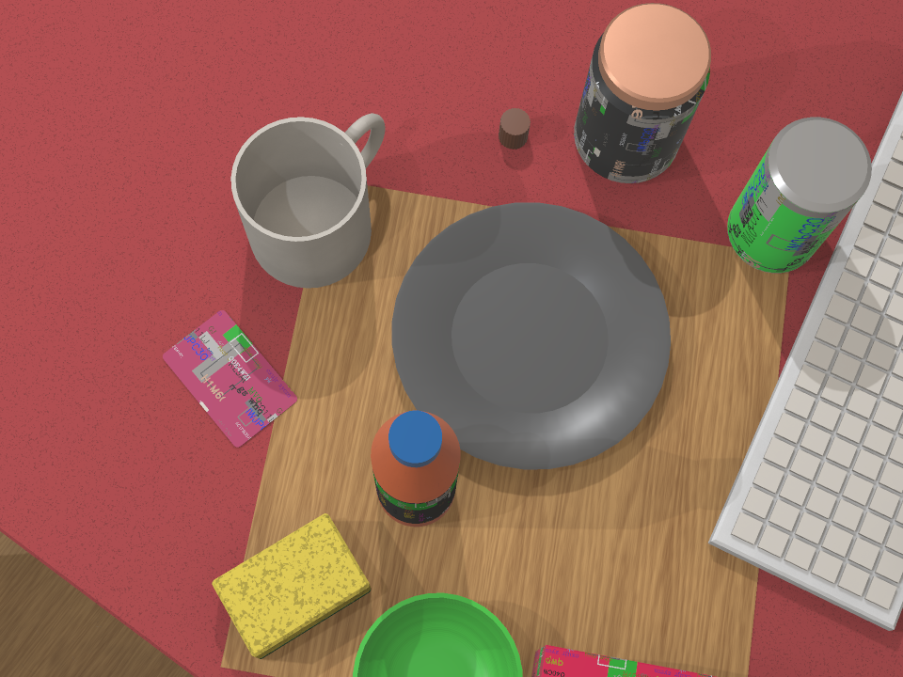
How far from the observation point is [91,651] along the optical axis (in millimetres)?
1457

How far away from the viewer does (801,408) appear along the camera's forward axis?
87.5 centimetres

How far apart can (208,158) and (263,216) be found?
64 mm

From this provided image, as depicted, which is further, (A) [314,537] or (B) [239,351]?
(B) [239,351]

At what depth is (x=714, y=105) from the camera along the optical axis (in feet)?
3.15

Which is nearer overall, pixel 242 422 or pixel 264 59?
pixel 242 422

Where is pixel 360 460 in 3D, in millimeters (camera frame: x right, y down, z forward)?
(-62, 83, 875)

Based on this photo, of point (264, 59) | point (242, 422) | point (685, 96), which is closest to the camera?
point (685, 96)

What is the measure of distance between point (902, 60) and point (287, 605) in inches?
23.87

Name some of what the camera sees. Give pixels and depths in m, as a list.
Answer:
- can [799,194]: 0.806 m
- mug [307,197]: 0.925 m

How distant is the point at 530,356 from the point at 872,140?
0.31 m

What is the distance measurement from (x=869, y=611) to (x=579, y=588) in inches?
7.43

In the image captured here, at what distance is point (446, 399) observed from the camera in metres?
0.88

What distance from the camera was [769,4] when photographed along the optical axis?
985mm

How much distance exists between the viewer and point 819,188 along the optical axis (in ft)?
2.65

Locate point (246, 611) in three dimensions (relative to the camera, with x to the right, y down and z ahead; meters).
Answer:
(-0.129, 0.173, 0.812)

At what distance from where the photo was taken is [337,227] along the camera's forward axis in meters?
0.82

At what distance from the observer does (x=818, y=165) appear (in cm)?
81.2
